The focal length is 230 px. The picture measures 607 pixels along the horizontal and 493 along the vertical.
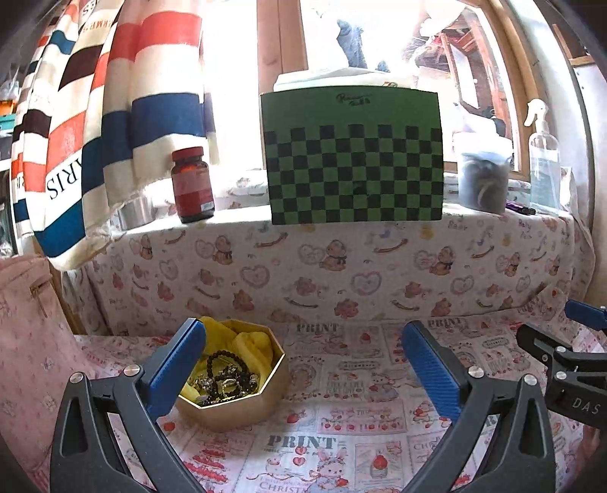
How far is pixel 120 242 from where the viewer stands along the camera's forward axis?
0.961ft

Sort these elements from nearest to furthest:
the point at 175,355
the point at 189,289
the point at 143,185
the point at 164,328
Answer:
the point at 175,355 → the point at 143,185 → the point at 189,289 → the point at 164,328

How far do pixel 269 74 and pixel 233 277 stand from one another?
360 mm

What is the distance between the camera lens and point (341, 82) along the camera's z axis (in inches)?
7.60

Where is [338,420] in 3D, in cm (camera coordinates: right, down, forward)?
(3.0, 13.9, 15.6)

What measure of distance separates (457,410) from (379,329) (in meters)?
0.234

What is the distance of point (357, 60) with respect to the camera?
0.574 meters

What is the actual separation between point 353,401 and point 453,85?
3.971 ft

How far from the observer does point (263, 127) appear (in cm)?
19.2

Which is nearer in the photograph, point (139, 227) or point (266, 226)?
point (266, 226)

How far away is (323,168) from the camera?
0.659ft

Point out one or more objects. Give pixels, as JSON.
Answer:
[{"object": "open octagonal gold cardboard box", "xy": [242, 394]}]

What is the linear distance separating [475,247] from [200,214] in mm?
358

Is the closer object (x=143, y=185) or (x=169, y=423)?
(x=169, y=423)

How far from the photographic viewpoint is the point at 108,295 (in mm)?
320

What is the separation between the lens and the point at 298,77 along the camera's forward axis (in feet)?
0.678

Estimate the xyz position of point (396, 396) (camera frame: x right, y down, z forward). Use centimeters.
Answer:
(8.6, 13.1, 17.1)

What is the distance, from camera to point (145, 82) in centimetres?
17.6
